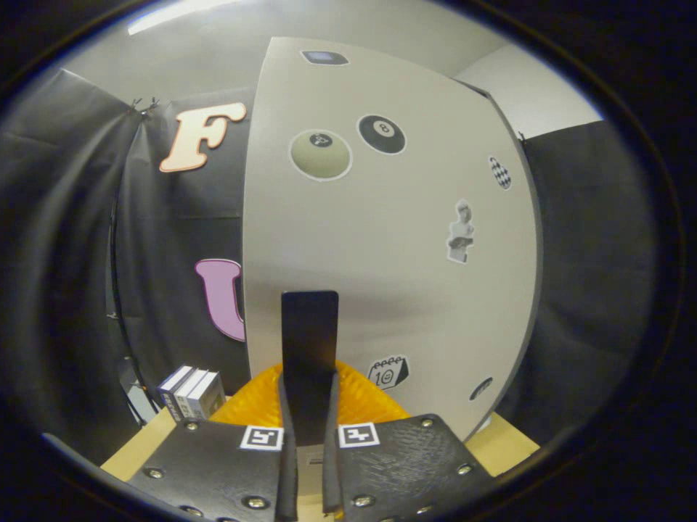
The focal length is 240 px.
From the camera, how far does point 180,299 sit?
0.49m

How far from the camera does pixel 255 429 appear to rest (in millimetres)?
58

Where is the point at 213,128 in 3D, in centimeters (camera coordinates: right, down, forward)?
(-35.6, -43.8, 48.7)

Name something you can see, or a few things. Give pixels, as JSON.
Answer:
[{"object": "ceiling strip light", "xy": [178, 13]}, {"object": "cabinet door", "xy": [385, 239]}]

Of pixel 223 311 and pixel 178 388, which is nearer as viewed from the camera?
pixel 178 388

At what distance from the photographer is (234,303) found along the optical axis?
530 mm

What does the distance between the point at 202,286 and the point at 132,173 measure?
45.2 cm

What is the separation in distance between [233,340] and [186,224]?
370mm

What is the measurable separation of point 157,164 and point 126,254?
0.30m

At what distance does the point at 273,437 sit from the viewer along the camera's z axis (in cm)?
5.6

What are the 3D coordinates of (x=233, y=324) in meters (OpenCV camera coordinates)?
(-0.288, 0.185, 0.532)

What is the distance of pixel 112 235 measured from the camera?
0.41 meters

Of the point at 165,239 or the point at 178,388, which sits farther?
the point at 165,239

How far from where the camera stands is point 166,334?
486mm

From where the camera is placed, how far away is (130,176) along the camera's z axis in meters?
0.42

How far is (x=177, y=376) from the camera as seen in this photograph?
1.267ft

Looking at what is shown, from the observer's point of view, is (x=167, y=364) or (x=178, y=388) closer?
(x=178, y=388)

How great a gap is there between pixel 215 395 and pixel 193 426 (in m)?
0.55
